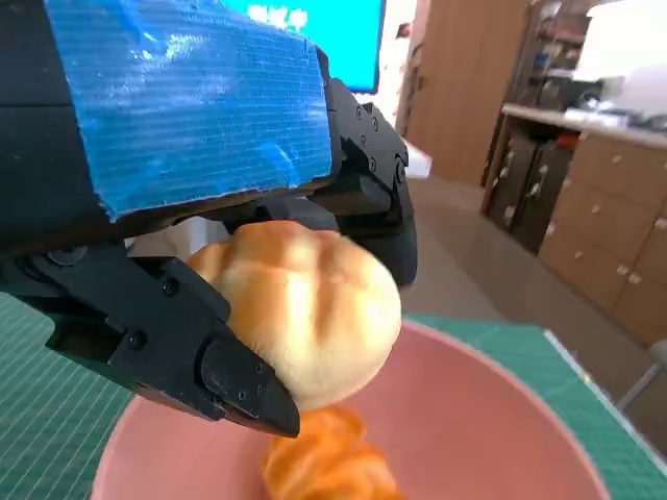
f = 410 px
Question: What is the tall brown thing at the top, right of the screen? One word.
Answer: Door

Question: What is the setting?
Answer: It is an indoor room with wooden cabinets and a green-covered table.

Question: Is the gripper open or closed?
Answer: It is partly closed, gripping an object between its fingers.

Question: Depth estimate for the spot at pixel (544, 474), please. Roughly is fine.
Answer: That's 186 mm.

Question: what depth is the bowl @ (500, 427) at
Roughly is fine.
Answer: Depth: 213 mm.

